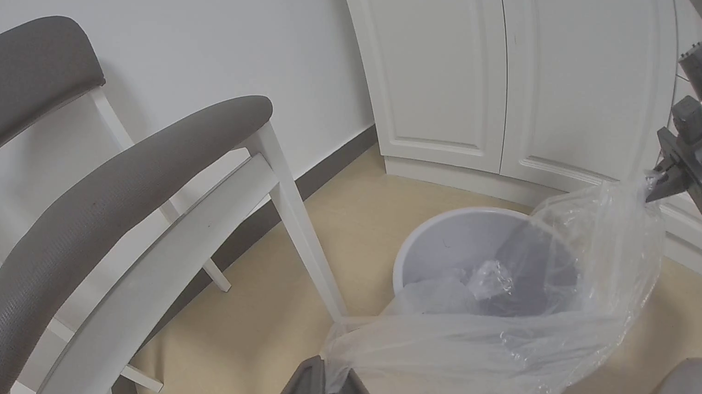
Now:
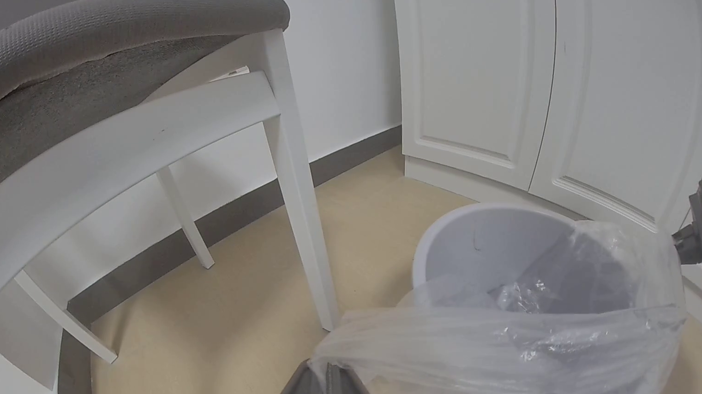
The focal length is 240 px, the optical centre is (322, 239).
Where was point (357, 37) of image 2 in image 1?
[322, 51]
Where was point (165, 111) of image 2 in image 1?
[206, 212]
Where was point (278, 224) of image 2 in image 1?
[280, 240]
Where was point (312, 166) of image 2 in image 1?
[299, 181]
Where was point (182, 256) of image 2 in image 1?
[200, 286]
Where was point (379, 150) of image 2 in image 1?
[359, 151]
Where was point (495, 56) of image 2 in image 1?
[451, 57]
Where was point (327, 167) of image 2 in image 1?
[314, 178]
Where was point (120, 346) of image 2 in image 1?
[163, 374]
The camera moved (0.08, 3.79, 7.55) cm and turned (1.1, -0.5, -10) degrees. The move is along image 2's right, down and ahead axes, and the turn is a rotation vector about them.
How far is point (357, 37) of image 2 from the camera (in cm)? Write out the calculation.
Same point in image 1: (322, 51)
Lens distortion: too large to triangulate
Depth ≈ 66.7 cm
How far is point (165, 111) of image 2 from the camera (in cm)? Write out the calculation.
Same point in image 1: (206, 212)
Lens distortion: too large to triangulate
Depth ≈ 11.0 cm
